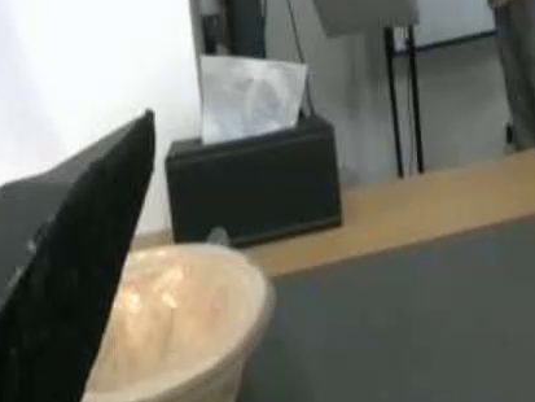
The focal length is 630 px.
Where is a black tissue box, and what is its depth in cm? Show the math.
Location: (263, 188)
Edge pixels: (170, 202), (337, 169)
Size in pixels = √((337 - 170)² + (202 - 169)²) = 170 px
Physical size ≈ 19.5 cm
Distance from the camera = focal length · physical size / size in pixels = 630 · 19.5 / 170 = 72.3 cm
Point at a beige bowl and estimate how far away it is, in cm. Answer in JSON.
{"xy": [193, 305], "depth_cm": 46.5}
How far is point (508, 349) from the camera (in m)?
0.450
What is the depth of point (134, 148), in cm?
12.5
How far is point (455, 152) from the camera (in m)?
3.207
